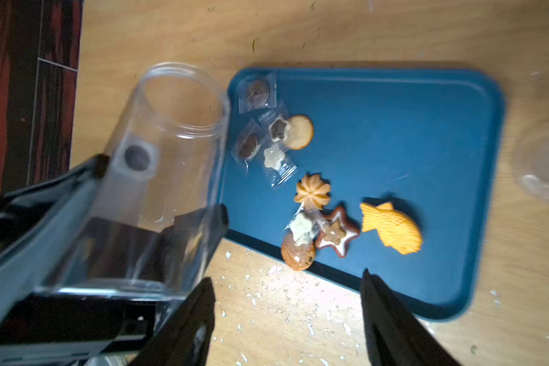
Would nudging the yellow fish a little to the right in the camera's view make the gap between the yellow fish and the gripper smaller or larger?
larger
Could the gripper sweep through the whole right half of the photo and hit the yellow fish?
yes
If a marble started at the blue tray at column 406, row 142 and rolled straight toward the right edge of the photo, would it cross the photo's centre line?
no
Was the camera aimed too far left to have the blue tray at column 406, row 142 centred?
yes
